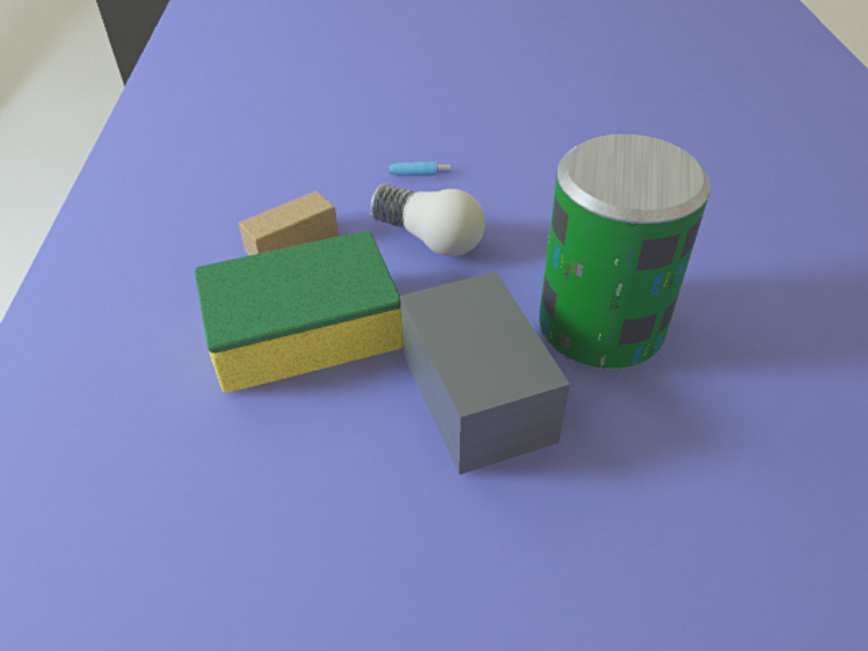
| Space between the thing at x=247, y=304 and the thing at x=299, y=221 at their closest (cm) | 3.0 |
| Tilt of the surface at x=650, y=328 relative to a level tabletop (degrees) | 90 |
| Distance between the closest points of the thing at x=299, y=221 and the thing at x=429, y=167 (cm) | 6.9 |
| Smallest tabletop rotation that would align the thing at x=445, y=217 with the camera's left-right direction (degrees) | 27 |
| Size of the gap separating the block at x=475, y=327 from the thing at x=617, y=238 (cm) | 2.4 |
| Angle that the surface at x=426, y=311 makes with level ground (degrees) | 0 |
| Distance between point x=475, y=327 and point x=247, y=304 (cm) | 12.5 |
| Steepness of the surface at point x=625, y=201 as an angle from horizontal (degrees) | 2 |
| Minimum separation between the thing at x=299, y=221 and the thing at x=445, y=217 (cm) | 2.3 |
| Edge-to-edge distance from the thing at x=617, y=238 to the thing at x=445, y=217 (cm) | 5.6 |
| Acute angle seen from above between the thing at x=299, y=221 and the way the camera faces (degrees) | 54 |
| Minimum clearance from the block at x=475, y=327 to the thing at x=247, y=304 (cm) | 0.4 |
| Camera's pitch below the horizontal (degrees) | 45 |
